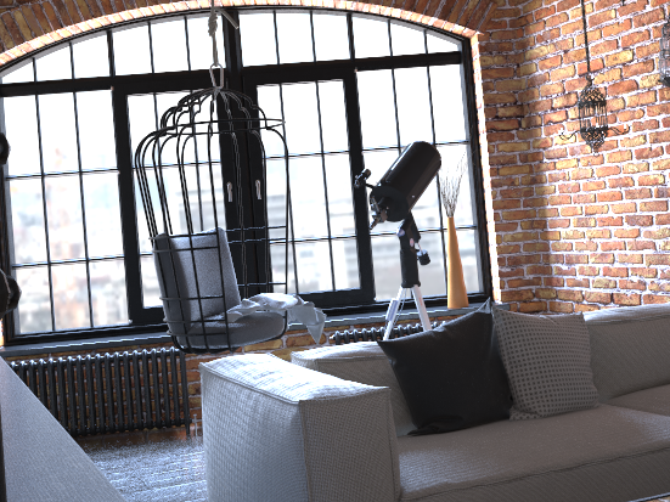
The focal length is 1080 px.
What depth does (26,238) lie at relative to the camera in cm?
4250

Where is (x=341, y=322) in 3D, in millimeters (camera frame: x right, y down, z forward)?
(35, 407, 6210)

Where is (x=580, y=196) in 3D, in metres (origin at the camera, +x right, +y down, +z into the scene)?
(1.34, -0.30, 5.86)

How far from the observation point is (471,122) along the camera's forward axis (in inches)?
256

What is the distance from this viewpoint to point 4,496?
9.6 inches

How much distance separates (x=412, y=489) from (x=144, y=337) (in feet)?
11.5

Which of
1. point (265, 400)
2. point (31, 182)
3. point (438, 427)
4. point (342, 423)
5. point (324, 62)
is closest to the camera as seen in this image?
point (342, 423)

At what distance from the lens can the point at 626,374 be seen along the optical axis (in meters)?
3.98

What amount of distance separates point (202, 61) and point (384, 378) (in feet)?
135

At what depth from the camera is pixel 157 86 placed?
6.41m

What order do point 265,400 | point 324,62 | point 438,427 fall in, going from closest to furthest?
point 265,400
point 438,427
point 324,62

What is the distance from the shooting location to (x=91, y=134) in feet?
141

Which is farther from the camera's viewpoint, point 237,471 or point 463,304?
point 463,304

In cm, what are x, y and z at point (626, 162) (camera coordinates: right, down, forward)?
(149, -45, 546)

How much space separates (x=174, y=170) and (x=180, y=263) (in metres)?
39.5

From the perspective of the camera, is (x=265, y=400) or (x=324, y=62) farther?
(x=324, y=62)

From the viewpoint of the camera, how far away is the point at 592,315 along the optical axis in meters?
4.09

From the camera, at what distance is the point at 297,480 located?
284cm

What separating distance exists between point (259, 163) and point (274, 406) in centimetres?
361

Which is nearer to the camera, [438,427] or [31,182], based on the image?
[438,427]

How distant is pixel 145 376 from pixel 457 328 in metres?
2.75

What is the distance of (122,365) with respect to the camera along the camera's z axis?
244 inches

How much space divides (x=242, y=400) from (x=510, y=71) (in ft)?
11.9
